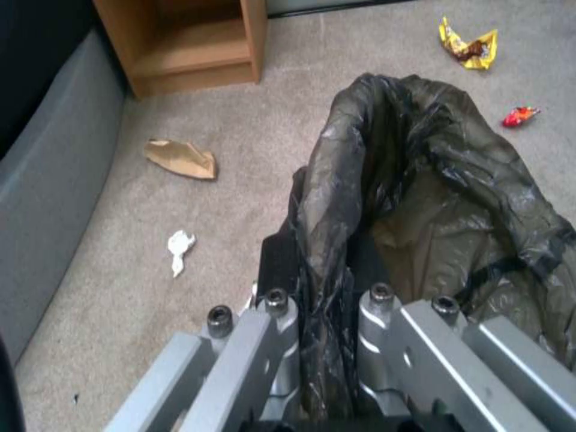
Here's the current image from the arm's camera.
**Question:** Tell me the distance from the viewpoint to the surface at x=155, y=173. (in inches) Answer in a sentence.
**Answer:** The surface at x=155, y=173 sits 29.4 inches from the camera.

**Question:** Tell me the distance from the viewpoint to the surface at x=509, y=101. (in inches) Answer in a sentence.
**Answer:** The surface at x=509, y=101 sits 27.7 inches from the camera.

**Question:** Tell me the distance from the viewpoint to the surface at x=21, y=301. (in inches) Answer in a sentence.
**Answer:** The surface at x=21, y=301 sits 21.6 inches from the camera.

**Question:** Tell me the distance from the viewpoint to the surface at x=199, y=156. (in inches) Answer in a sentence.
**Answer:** The surface at x=199, y=156 sits 27.8 inches from the camera.

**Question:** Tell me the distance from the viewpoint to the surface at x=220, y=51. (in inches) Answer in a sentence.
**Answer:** The surface at x=220, y=51 sits 34.9 inches from the camera.

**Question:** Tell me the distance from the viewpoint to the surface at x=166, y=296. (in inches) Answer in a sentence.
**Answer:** The surface at x=166, y=296 sits 22.9 inches from the camera.

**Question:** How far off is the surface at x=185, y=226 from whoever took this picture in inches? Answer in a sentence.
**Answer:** The distance from the camera to the surface at x=185, y=226 is 25.7 inches.

